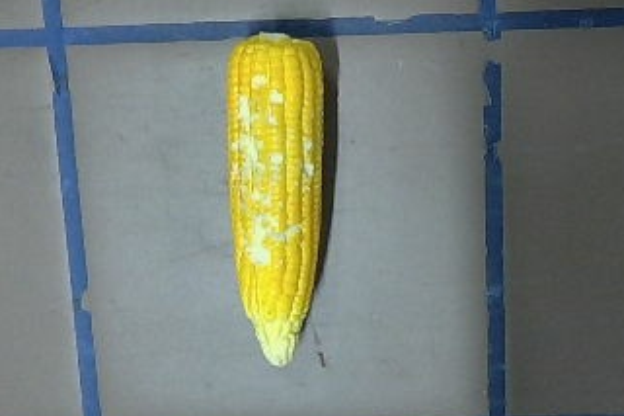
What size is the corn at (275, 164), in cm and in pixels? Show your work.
Real size ≈ 18.1 cm
Edge pixels: (275, 34), (275, 364)
Apparent size = 364 − 34 = 330 px
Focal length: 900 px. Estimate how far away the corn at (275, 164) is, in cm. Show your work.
Distance from the camera = focal length × real size ÷ apparent size = 900 × 18.1 ÷ 330 = 49.4 cm
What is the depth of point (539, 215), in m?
0.512
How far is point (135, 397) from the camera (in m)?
0.534
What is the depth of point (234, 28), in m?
0.493
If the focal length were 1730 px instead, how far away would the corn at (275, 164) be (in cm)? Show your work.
Distance from the camera = focal length × real size ÷ apparent size = 1730 × 18.1 ÷ 330 = 94.9 cm
